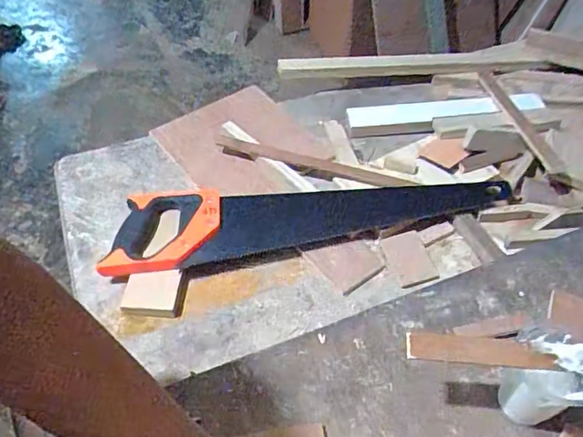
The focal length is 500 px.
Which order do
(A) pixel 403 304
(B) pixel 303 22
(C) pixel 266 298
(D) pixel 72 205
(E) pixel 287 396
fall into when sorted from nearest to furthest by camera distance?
1. (E) pixel 287 396
2. (A) pixel 403 304
3. (C) pixel 266 298
4. (D) pixel 72 205
5. (B) pixel 303 22

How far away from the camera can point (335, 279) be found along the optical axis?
0.626 meters

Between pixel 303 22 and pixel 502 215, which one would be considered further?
pixel 303 22

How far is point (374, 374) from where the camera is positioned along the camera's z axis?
49.7 centimetres

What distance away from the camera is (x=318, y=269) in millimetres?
634

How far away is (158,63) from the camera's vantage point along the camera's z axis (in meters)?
2.560

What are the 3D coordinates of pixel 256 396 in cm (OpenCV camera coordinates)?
(-3.3, 17.0, 47.9)

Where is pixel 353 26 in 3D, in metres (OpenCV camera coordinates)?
(0.300, -0.935, 2.451)

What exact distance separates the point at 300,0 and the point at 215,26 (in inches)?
17.87

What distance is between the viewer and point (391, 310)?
538 mm

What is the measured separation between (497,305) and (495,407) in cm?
11.4

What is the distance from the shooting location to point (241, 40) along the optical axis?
98.69 inches

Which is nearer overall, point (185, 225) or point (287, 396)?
point (287, 396)

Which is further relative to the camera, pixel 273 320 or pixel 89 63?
pixel 89 63

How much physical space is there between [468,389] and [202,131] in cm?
52.8

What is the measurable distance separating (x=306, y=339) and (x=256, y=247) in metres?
0.168

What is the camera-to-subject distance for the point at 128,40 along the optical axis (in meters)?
2.697

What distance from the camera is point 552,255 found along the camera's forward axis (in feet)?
1.940

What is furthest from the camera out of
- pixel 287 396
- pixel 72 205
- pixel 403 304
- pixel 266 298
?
pixel 72 205

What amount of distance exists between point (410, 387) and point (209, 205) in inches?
13.11

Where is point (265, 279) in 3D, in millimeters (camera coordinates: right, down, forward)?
(-32, 76, 632)

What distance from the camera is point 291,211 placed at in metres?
0.665

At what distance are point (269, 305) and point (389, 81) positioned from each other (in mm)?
460
